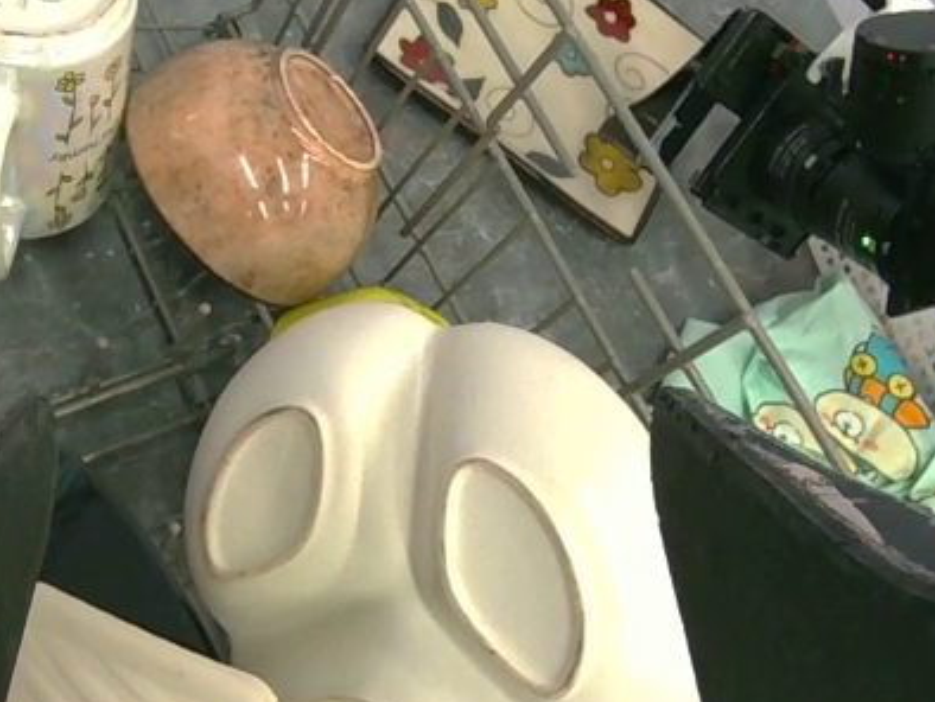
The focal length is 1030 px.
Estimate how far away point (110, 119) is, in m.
0.430
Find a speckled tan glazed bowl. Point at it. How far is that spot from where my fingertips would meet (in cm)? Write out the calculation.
Where the fingertips would meet: pixel (349, 411), depth ≈ 14.9 cm
Speckled tan glazed bowl: pixel (252, 138), depth ≈ 42.3 cm
Forward = object depth - fingertip depth = 42.3 - 14.9 = 27.4 cm
Right of the fingertips ≈ -4.3 cm
Down from the fingertips ≈ -7.8 cm
Straight-line distance = √(forward² + right² + down²) = √(27.4² + (-4.3)² + (-7.8)²) = 28.8 cm
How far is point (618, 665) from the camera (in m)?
0.314
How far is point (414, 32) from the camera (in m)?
0.649
